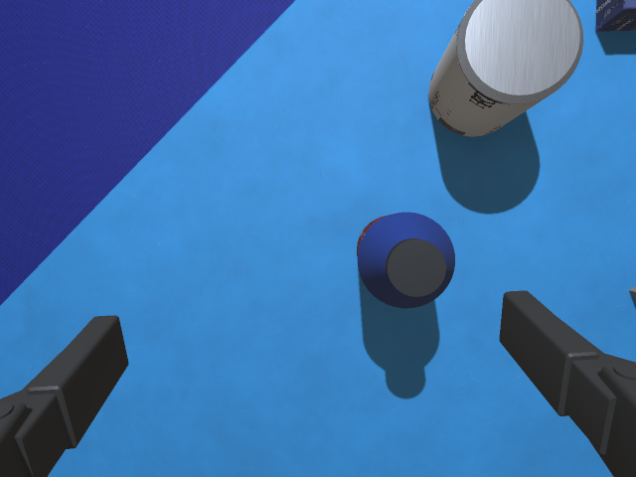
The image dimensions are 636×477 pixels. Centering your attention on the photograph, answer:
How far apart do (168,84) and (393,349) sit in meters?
0.899

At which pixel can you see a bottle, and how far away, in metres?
[405, 259], 0.228 metres

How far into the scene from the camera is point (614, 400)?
8.2 cm

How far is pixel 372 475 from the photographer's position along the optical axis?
0.390 metres

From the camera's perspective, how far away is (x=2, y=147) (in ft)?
3.528

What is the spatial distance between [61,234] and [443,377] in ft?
3.331

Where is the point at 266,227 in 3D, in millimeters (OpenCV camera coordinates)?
(-45, -10, 389)

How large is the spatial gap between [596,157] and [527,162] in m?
0.056

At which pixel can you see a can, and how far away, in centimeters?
(504, 63), 26.3 centimeters

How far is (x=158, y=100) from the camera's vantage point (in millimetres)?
1039

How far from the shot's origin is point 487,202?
14.69 inches

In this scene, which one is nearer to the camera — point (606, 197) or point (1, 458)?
point (1, 458)

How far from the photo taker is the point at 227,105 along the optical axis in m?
0.389

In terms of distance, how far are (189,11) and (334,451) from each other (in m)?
1.008

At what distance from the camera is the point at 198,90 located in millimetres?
1030

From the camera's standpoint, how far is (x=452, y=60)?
281 millimetres

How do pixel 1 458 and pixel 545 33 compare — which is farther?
pixel 545 33

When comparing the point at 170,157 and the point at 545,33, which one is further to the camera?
the point at 170,157

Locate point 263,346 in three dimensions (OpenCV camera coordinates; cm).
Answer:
(-4.8, 9.6, 39.4)
